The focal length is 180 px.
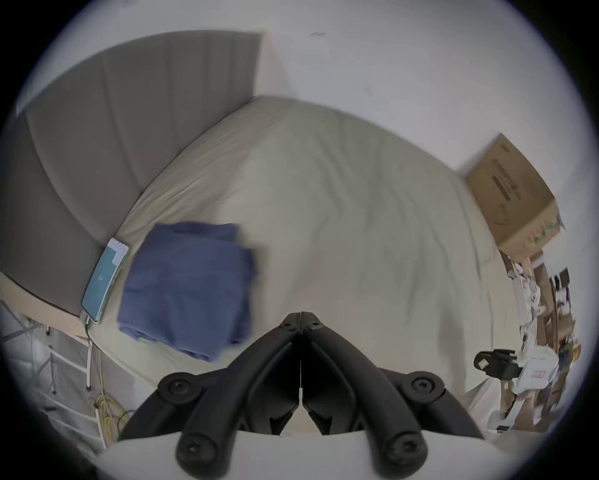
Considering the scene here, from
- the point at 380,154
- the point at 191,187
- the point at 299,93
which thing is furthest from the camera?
the point at 299,93

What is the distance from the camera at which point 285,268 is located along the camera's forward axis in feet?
0.992

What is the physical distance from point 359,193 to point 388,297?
276mm

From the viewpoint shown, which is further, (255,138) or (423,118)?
(423,118)

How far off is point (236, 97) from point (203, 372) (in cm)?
91.8

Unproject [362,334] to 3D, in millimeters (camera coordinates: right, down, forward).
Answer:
(109, 164, 271)

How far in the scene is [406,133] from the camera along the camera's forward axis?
797 mm

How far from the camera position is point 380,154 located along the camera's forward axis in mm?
638

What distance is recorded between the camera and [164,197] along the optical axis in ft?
1.025

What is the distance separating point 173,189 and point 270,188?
22.9cm

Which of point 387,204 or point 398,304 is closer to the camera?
point 398,304

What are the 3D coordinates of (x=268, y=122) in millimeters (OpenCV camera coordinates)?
(-116, -440, 562)

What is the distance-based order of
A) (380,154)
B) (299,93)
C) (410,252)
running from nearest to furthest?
(410,252) → (380,154) → (299,93)

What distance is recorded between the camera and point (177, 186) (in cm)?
33.5

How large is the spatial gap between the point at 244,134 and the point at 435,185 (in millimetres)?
862

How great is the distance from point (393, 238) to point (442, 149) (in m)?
0.973

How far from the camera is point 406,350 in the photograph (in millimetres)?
267

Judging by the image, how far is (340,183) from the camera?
1.494 feet

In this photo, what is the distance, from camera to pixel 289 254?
31.7 centimetres

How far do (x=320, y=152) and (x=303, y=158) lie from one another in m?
0.083

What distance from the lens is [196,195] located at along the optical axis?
0.334m

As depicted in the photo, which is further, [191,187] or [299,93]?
[299,93]

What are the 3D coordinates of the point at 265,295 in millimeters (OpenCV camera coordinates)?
(-54, 86, 272)
